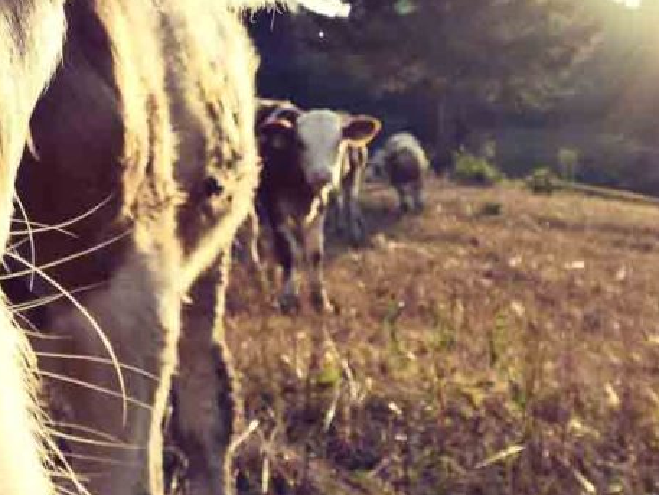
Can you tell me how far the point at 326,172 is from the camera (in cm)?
1210

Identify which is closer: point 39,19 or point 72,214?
point 39,19

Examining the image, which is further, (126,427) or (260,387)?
(260,387)

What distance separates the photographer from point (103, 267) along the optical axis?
291 centimetres

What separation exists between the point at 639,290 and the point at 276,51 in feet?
102

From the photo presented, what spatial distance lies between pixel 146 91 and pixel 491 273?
8.10 meters

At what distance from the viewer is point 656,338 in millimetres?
7616

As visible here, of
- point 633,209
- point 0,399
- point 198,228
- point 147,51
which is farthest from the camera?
point 633,209

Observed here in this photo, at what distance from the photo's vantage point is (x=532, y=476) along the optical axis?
4046 millimetres

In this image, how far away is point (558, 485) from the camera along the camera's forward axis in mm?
4037

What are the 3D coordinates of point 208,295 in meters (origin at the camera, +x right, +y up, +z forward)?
(-0.52, -0.20, 4.62)

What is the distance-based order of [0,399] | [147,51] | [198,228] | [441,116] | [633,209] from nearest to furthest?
[0,399] < [147,51] < [198,228] < [633,209] < [441,116]

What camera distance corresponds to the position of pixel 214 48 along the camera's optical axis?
4.47 m

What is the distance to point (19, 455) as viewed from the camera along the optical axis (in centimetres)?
118

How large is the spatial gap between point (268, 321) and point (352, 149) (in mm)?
9486

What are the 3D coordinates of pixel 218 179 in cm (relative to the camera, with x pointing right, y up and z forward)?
(-42, 26, 409)

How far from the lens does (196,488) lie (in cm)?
377

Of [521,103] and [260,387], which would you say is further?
[521,103]

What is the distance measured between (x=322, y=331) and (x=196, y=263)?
2.61 m

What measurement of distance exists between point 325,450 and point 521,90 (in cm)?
3780

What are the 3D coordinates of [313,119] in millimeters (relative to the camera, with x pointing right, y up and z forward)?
(-204, 1623, 13709)

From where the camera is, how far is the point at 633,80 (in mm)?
52022

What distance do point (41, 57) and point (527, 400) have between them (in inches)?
126
